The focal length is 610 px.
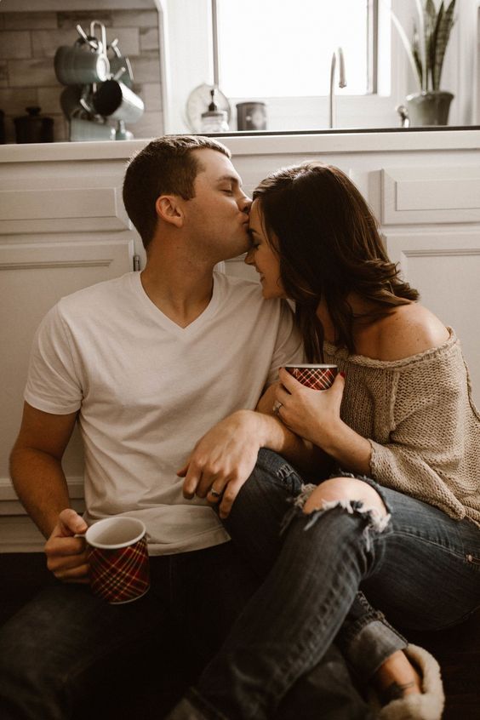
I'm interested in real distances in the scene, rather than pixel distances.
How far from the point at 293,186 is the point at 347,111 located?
3.60ft

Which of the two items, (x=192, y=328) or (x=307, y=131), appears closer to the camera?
(x=192, y=328)

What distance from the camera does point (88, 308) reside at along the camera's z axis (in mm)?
1156

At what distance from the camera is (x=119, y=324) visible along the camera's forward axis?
1.15 meters

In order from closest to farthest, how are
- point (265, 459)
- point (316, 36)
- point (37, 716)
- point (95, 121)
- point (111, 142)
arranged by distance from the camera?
1. point (37, 716)
2. point (265, 459)
3. point (111, 142)
4. point (95, 121)
5. point (316, 36)

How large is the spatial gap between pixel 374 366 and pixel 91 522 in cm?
61

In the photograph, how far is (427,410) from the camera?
101 centimetres

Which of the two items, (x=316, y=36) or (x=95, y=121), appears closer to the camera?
(x=95, y=121)

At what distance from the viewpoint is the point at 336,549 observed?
0.81 m

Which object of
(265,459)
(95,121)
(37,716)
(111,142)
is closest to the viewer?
(37,716)

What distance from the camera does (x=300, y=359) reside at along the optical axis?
1.25m

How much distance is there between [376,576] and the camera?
93 cm

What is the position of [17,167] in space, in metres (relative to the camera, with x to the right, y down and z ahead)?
(-0.50, -0.43, 1.36)

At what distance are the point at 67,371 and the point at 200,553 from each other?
41 cm

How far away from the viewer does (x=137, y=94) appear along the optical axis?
74.9 inches

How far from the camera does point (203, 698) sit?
726mm

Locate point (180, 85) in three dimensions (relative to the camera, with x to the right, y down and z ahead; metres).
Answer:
(-0.19, -0.89, 1.97)

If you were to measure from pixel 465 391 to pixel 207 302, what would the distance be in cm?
52

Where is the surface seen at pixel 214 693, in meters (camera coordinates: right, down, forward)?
(-0.03, 0.40, 0.72)

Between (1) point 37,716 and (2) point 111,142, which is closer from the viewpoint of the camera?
(1) point 37,716

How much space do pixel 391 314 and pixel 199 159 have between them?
48cm

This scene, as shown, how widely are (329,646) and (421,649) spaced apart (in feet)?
0.56

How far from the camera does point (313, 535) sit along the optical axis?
82cm
